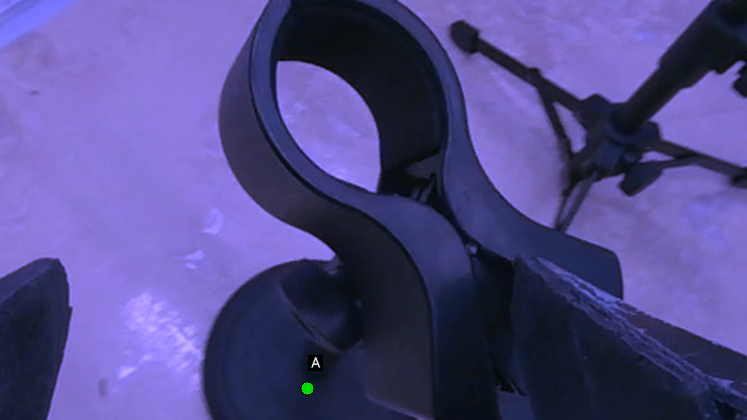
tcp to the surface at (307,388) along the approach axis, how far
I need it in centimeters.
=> Approximately 8.6 cm
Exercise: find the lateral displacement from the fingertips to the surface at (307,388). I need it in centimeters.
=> Right by 0.9 cm
